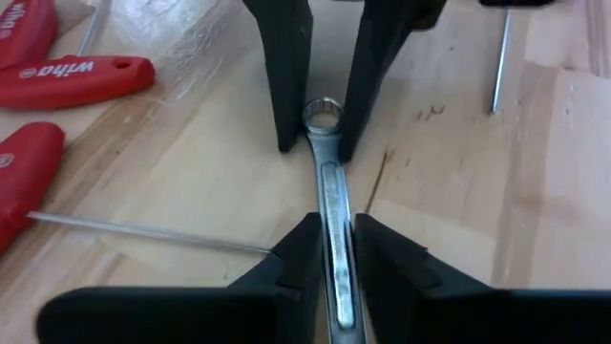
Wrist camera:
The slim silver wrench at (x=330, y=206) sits 0.9 cm from the gripper's fingertips.
